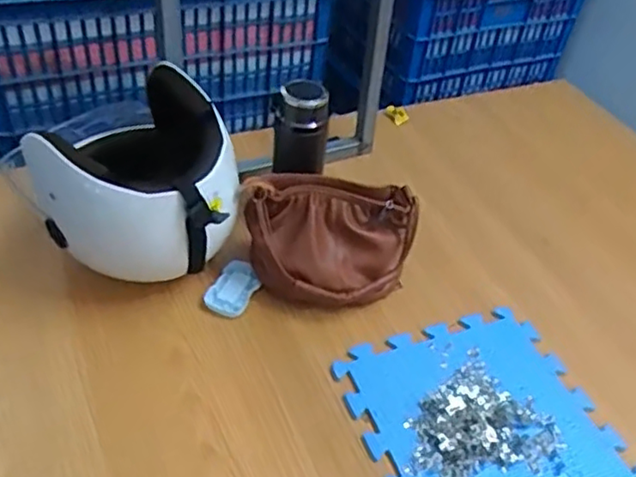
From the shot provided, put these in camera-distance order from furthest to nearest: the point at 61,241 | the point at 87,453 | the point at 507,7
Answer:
1. the point at 507,7
2. the point at 61,241
3. the point at 87,453

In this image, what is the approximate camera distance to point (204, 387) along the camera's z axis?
73.7 cm

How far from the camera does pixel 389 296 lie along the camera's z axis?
0.846 m

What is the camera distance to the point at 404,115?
46.77 inches

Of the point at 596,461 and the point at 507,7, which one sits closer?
the point at 596,461

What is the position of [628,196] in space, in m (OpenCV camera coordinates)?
(0.527, -0.071, 1.057)

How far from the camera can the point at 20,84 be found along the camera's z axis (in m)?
1.290

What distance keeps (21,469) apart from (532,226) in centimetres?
81.7

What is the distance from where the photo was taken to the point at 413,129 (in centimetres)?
116.2

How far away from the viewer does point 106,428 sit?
682 mm

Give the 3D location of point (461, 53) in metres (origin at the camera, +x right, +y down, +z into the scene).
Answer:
(0.380, -0.490, 1.657)

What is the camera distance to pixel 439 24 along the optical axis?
153.5 cm

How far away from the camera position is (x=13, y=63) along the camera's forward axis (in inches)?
50.81

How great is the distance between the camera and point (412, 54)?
5.163ft

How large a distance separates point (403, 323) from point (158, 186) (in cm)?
35.8

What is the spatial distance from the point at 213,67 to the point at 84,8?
308 mm

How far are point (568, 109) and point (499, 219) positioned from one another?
0.291 metres

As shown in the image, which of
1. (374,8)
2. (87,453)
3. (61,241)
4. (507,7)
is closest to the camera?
(87,453)

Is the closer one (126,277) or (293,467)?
(293,467)

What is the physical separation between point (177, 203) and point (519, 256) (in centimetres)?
58.3

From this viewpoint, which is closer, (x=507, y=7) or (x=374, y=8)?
(x=374, y=8)

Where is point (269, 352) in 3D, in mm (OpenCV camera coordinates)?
(-59, 140, 774)

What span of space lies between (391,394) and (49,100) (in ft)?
3.338
